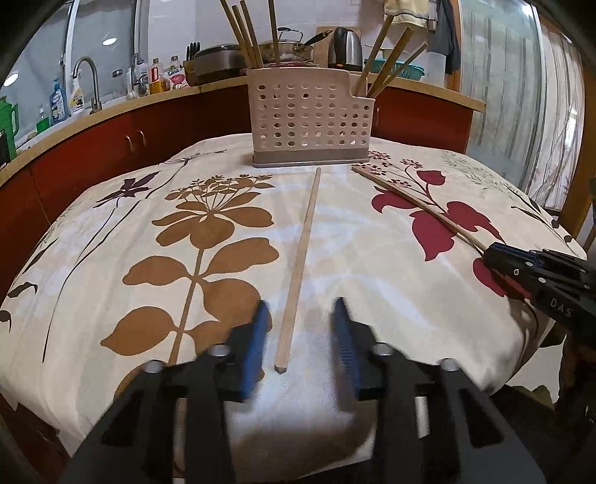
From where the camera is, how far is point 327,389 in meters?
0.10

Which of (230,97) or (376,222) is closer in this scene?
(376,222)

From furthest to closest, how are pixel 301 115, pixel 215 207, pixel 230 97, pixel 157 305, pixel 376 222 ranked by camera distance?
pixel 230 97
pixel 301 115
pixel 215 207
pixel 376 222
pixel 157 305

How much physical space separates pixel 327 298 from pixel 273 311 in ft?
0.11

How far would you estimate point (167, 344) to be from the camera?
110 mm

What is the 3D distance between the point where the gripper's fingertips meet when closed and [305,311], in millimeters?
4

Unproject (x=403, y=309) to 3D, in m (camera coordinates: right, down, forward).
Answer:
(0.065, 0.037, 0.129)

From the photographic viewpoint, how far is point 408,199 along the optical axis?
0.24 metres

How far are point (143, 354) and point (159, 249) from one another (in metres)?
0.10

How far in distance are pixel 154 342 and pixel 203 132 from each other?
3.507ft

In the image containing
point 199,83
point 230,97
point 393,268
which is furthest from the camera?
point 199,83

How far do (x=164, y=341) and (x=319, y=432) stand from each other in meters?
0.10

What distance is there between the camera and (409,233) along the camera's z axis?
18.9 centimetres

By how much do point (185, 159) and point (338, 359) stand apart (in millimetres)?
417

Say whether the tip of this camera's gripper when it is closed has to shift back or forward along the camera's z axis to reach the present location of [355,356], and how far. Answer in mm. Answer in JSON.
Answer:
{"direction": "back", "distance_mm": 52}

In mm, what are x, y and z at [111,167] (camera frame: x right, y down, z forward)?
(-619, -273, 522)

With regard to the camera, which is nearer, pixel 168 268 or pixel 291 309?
pixel 291 309

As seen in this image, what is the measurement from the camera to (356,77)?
284mm

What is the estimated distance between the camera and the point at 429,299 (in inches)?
5.26

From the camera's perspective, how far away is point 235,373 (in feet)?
0.23

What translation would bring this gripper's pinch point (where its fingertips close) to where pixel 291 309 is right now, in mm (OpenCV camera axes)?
(-5, 0, 2)

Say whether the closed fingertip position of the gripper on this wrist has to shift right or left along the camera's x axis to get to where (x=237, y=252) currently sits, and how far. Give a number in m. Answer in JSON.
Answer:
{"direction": "left", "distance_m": 0.047}

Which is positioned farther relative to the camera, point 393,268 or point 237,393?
point 393,268

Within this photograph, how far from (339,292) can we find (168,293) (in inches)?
4.61

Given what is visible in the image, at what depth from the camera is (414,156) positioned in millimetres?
394

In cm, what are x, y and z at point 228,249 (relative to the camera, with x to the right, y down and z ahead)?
(-5.5, -0.1, 17.3)

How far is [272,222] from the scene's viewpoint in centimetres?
20.2
